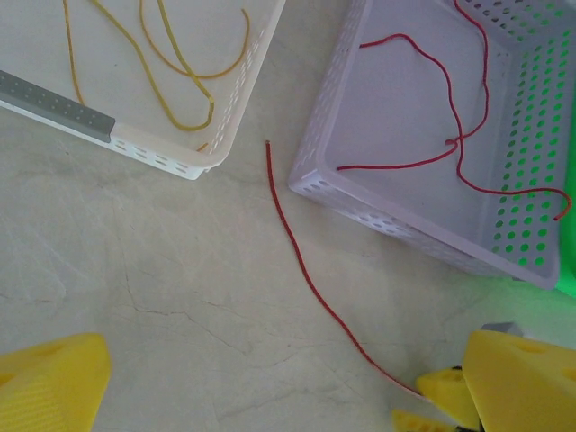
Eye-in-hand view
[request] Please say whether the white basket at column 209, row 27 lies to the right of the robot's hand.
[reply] No
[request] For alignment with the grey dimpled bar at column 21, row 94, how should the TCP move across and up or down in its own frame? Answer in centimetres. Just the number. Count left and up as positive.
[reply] (13.6, 5.0)
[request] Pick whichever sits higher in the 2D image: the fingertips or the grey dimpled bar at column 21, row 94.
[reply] The grey dimpled bar at column 21, row 94
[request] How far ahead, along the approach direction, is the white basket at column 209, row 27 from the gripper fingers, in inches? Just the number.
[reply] 11.2
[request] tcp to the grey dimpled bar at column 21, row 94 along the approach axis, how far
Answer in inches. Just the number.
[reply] 4.8
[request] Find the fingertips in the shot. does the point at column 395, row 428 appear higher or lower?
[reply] Lower
